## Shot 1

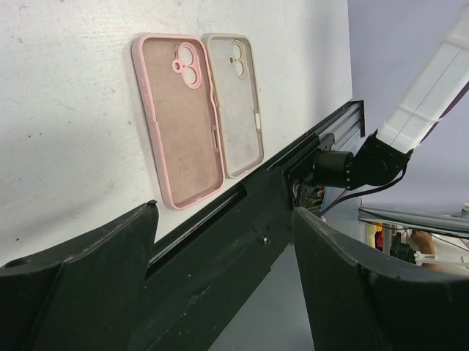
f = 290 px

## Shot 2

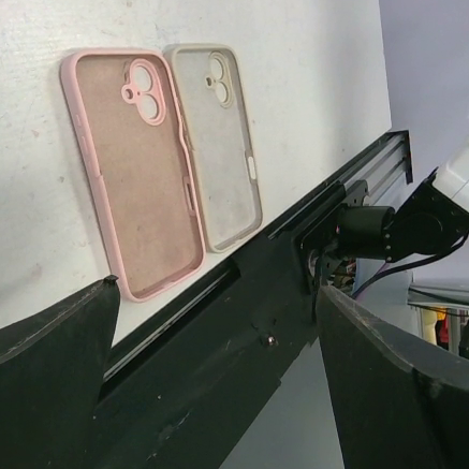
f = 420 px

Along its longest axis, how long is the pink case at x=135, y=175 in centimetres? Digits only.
15.5
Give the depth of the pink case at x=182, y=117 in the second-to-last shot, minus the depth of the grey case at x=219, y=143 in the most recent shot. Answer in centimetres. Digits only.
-6.5
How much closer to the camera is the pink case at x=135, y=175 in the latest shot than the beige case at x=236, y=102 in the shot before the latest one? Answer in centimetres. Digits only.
6.0
